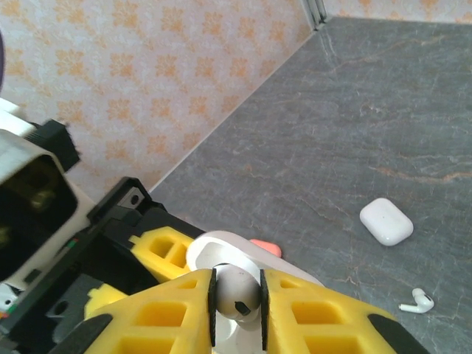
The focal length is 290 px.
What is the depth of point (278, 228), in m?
0.443
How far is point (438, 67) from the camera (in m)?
0.466
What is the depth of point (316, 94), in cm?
57.8
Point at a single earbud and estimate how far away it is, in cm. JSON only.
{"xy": [418, 301], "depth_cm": 29.7}
